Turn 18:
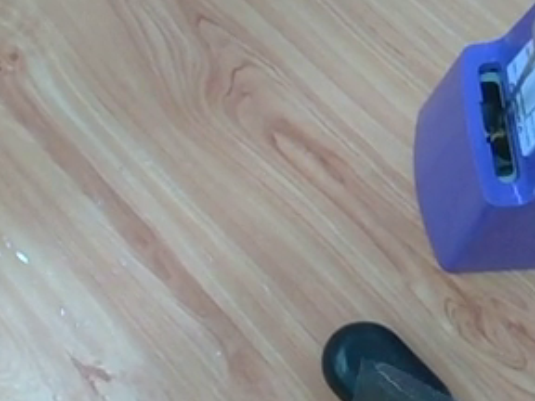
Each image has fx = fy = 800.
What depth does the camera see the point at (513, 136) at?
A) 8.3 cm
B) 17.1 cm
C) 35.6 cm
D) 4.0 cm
C) 35.6 cm
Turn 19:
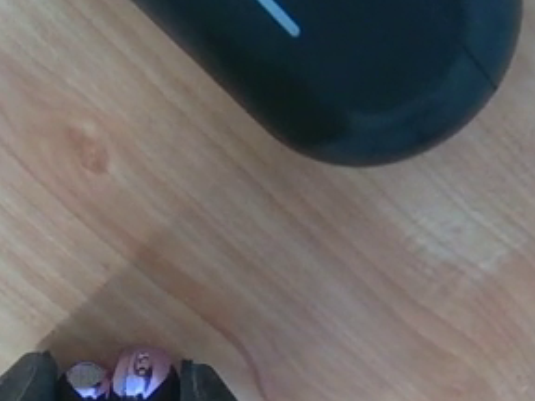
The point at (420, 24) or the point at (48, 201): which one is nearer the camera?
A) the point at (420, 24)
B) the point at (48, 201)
A) the point at (420, 24)
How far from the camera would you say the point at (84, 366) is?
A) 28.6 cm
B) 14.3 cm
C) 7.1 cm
B) 14.3 cm
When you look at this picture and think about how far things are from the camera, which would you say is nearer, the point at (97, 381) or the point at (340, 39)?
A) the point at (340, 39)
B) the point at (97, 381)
A) the point at (340, 39)
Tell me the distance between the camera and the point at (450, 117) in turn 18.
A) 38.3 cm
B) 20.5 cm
A) 38.3 cm
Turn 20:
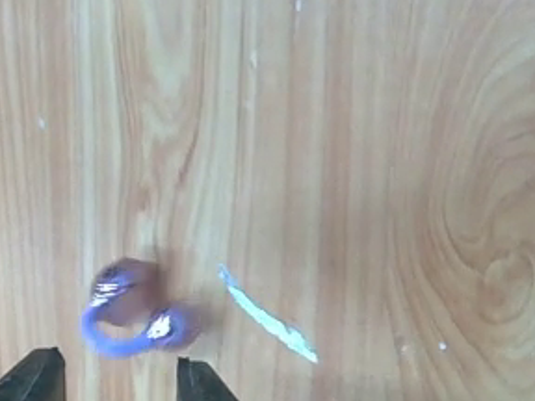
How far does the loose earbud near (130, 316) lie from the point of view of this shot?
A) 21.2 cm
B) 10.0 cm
A) 21.2 cm
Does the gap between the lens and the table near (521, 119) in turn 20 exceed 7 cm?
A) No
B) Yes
B) Yes
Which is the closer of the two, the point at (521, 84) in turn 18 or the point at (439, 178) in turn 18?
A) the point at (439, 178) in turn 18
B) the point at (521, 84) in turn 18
B) the point at (521, 84) in turn 18
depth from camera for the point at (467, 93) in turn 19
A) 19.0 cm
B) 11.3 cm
B) 11.3 cm
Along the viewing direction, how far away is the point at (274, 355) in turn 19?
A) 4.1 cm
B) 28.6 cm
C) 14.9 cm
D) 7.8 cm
C) 14.9 cm
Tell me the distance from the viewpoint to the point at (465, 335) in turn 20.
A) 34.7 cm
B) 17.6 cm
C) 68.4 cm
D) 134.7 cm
B) 17.6 cm
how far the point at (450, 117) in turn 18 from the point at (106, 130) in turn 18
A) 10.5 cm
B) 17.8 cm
B) 17.8 cm
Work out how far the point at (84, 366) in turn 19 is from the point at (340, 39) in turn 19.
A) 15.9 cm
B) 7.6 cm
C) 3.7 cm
B) 7.6 cm
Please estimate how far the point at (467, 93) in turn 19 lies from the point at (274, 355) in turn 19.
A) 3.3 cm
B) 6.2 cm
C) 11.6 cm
B) 6.2 cm
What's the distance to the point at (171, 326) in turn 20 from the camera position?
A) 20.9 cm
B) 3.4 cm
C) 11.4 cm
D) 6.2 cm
A) 20.9 cm
